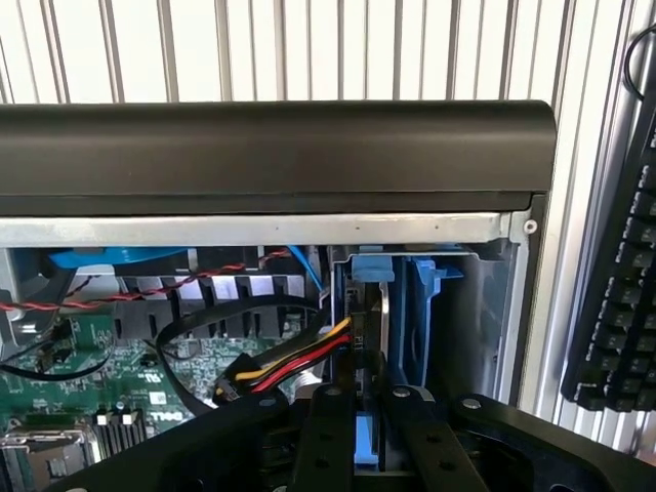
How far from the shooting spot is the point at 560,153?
0.303 meters

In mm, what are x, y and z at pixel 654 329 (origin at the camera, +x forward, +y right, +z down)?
(304, 249, 60)

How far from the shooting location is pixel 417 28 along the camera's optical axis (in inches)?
10.97

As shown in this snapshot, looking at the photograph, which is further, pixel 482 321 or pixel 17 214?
pixel 482 321

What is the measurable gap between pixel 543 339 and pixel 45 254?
1.183 ft

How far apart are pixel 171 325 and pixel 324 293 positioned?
94mm

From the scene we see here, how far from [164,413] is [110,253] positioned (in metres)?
0.236

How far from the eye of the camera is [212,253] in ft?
0.685

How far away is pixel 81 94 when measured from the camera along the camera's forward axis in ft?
0.949

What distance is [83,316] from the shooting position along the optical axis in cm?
31.2

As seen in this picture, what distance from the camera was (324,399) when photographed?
0.102 metres

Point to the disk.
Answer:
[367,443]

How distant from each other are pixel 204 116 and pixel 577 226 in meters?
0.303

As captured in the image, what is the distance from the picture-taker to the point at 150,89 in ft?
0.948

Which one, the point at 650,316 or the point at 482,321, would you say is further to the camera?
the point at 650,316

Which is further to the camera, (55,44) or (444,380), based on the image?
(55,44)

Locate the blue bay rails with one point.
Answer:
(410,308)

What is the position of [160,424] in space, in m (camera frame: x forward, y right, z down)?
(0.340, -0.142, 0.148)

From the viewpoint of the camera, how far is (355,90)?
290 mm
